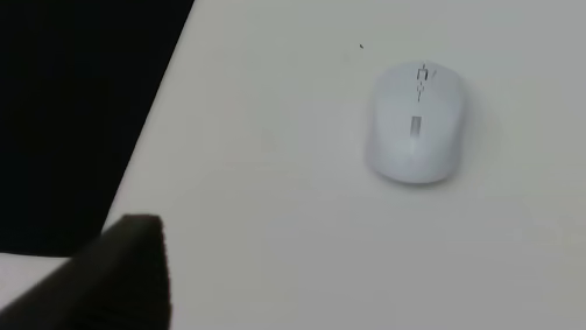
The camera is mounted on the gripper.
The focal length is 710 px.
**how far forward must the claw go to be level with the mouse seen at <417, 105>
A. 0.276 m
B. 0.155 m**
A. 0.276 m

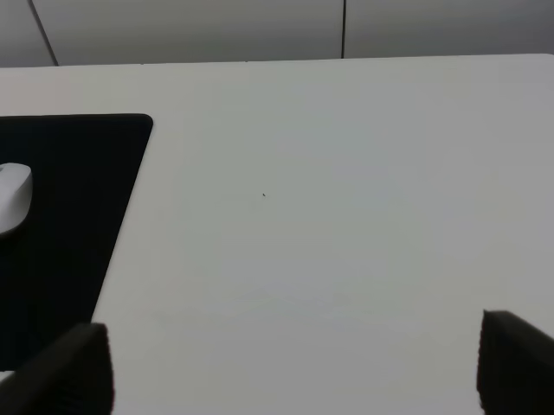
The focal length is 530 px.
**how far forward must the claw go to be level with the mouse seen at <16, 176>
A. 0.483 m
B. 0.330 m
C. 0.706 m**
B. 0.330 m

